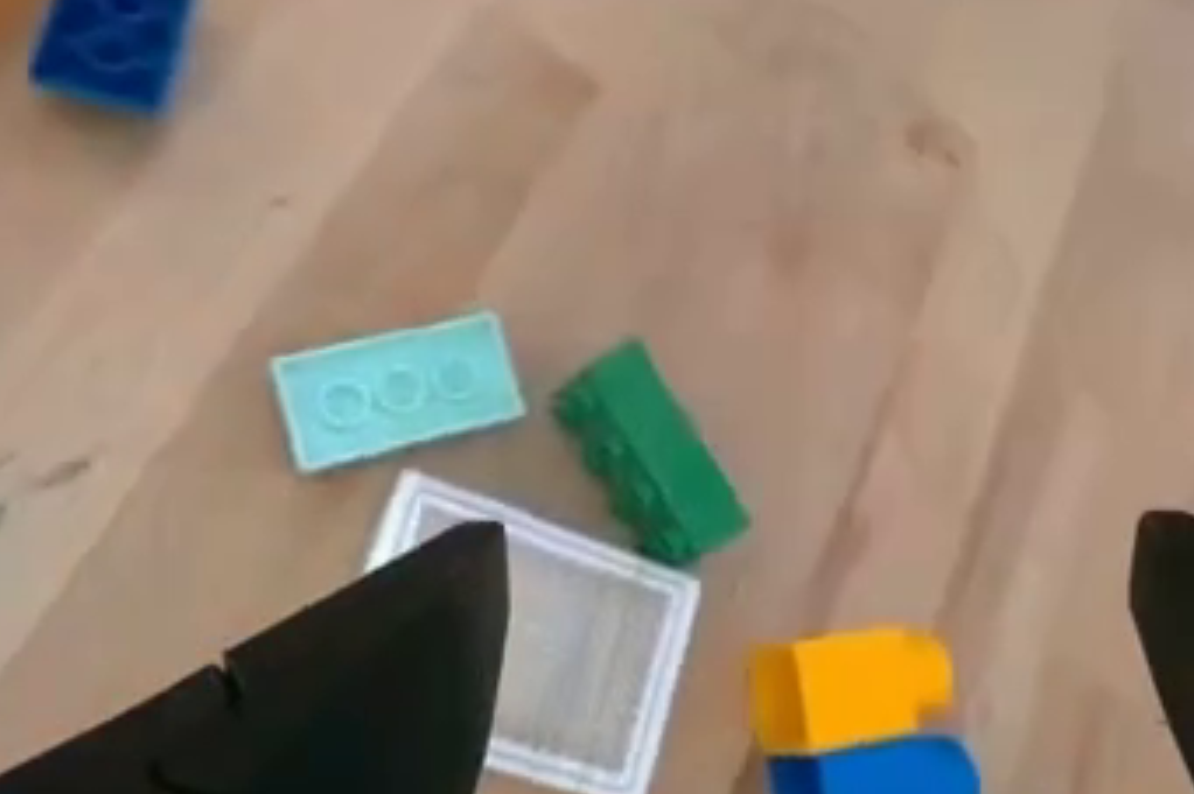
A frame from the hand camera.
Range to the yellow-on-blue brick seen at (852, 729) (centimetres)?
32.0 centimetres

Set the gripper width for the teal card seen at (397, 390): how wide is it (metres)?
0.033 metres

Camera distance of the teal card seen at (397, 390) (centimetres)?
31.5 centimetres

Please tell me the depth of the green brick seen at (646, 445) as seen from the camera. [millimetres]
320 millimetres

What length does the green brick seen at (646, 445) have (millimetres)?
64 millimetres

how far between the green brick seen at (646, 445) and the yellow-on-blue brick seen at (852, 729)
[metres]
0.099 metres

